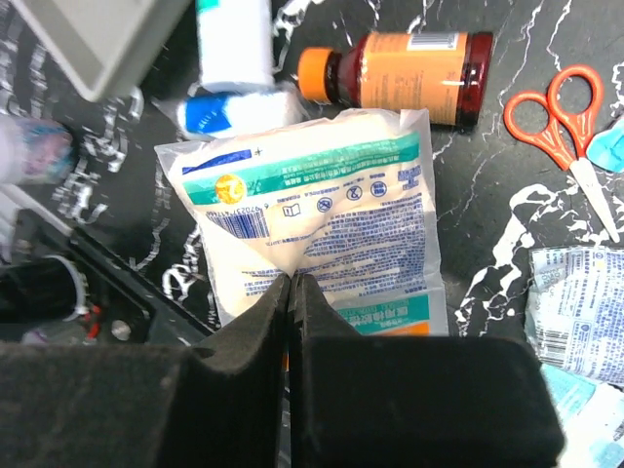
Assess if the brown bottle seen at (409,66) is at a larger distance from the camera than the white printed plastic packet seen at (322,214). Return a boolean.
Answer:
true
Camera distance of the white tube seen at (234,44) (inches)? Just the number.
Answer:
8.8
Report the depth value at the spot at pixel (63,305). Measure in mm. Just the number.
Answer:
341
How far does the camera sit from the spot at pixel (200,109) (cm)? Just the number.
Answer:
24.9
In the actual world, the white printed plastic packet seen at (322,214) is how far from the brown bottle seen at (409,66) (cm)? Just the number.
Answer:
10.3
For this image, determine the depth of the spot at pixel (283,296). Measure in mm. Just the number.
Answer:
117
